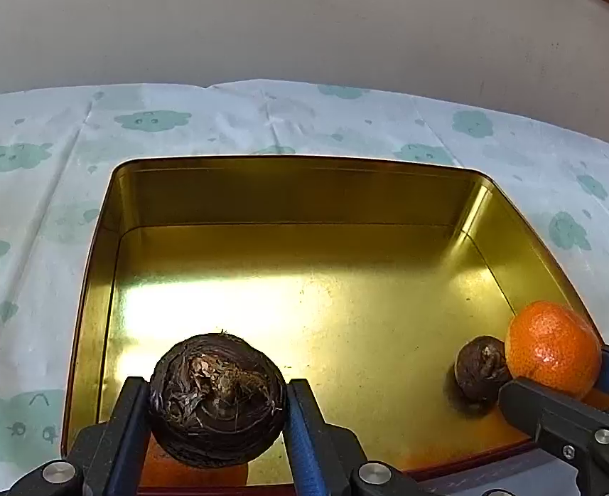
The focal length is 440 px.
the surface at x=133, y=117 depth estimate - 36.3 centimetres
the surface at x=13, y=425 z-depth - 14.7 centimetres
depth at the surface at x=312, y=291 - 24.0 centimetres
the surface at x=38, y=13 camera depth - 43.4 centimetres
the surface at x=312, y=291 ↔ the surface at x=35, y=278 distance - 15.6 centimetres
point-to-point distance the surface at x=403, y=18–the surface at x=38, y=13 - 48.8 centimetres
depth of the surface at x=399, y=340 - 22.4 centimetres
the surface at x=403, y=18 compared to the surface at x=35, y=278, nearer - the surface at x=35, y=278
